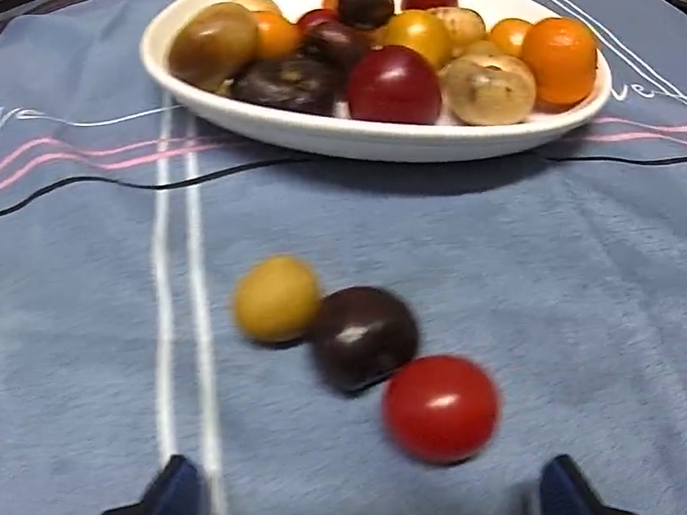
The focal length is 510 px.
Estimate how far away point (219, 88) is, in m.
0.193
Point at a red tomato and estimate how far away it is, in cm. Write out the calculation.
Pixel: (439, 404)
Edge pixels: (383, 409), (498, 409)
Apparent size = 498 − 383 = 115 px
Real size ≈ 3.0 cm
Depth = focal length × real size / apparent size = 510 × 3.0 / 115 = 13.3 cm
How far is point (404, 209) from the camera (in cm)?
19.2
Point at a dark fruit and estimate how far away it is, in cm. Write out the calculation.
Pixel: (366, 330)
Edge pixels: (314, 358), (410, 310)
Apparent size = √((410 − 314)² + (358 − 310)²) = 107 px
Real size ≈ 3.0 cm
Depth = focal length × real size / apparent size = 510 × 3.0 / 107 = 14.3 cm
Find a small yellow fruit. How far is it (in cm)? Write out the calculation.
Pixel: (274, 304)
Edge pixels: (233, 299), (320, 299)
Apparent size = 320 − 233 = 87 px
Real size ≈ 2.6 cm
Depth = focal length × real size / apparent size = 510 × 2.6 / 87 = 15.2 cm
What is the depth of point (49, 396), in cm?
13.8
